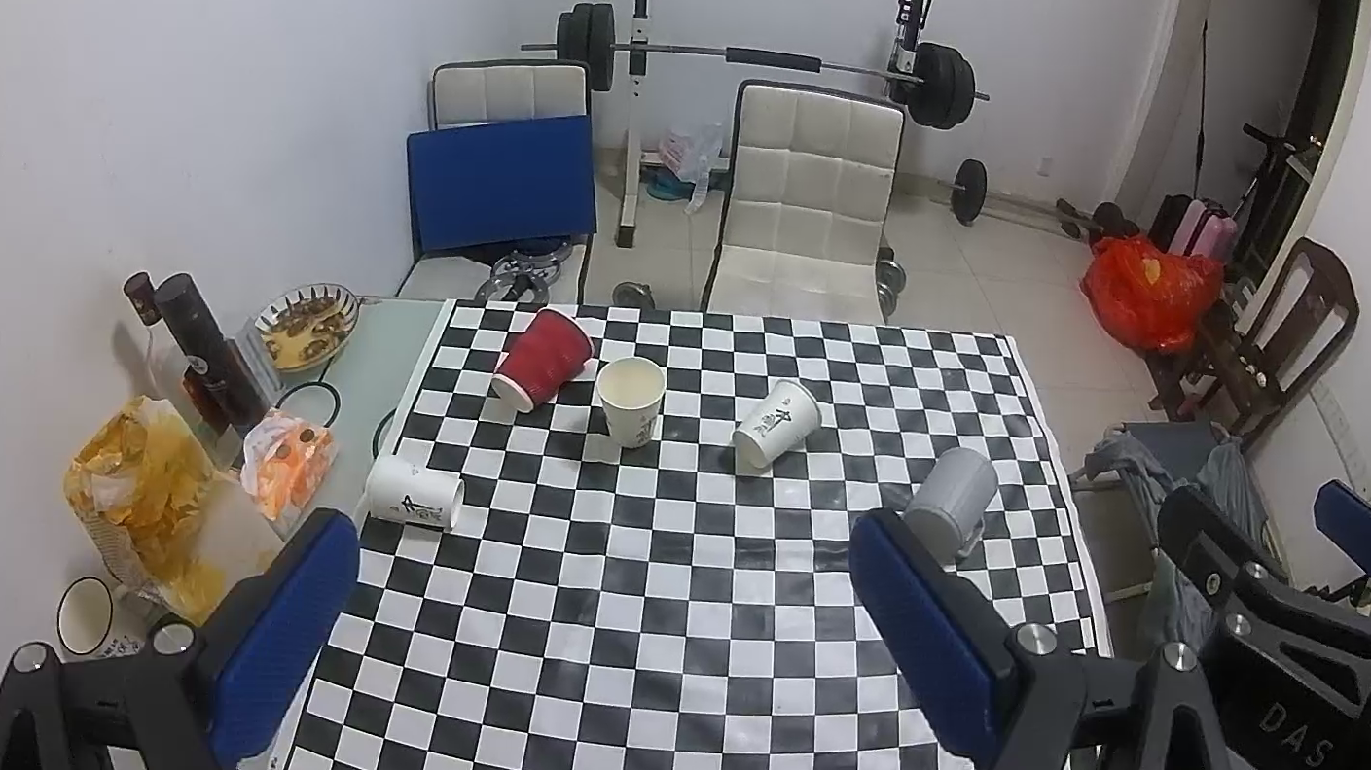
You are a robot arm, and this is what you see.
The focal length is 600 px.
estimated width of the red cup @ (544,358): 8 centimeters
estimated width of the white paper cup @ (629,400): 7 centimeters
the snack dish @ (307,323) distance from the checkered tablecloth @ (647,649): 65 centimeters
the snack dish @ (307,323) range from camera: 82 centimeters
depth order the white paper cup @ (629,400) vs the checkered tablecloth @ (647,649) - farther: the white paper cup
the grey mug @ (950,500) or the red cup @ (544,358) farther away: the red cup
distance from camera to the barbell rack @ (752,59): 189 centimeters
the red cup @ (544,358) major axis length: 13 centimeters
